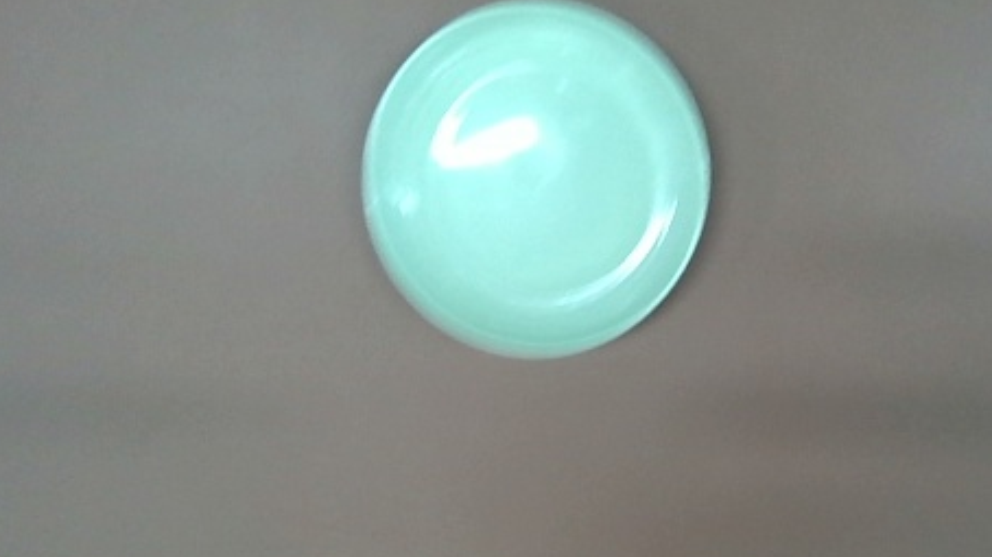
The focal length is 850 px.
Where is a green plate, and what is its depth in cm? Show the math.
Pixel: (536, 147)
Edge pixels: (411, 302), (660, 53)
Size in pixels = sqrt((660 - 411)**2 + (302 - 53)**2) = 352 px
Real size ~ 20.4 cm
Distance = focal length * real size / size in pixels = 850 * 20.4 / 352 = 49.3 cm
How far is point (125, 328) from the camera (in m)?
0.540
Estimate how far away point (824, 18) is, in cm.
48.7
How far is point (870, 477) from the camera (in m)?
0.554
